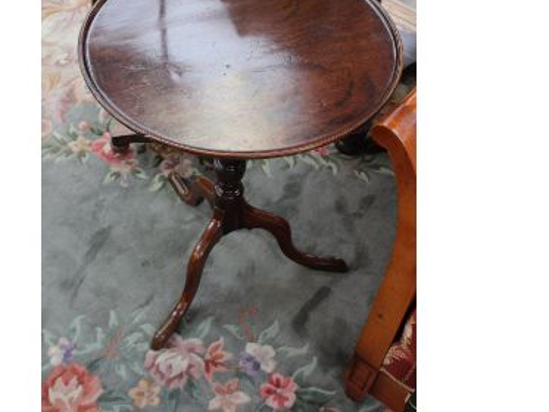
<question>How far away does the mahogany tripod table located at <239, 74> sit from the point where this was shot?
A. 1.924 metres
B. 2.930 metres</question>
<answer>A</answer>
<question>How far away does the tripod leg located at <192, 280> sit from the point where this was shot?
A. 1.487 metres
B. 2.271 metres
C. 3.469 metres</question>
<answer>B</answer>
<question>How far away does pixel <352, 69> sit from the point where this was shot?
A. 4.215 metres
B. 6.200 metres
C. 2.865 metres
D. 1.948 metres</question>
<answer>D</answer>
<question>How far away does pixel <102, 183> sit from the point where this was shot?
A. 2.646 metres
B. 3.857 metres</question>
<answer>A</answer>
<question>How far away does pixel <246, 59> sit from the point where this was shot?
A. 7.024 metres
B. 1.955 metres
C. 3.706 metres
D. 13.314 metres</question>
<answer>B</answer>
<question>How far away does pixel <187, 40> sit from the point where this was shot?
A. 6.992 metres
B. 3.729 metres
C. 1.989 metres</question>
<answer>C</answer>
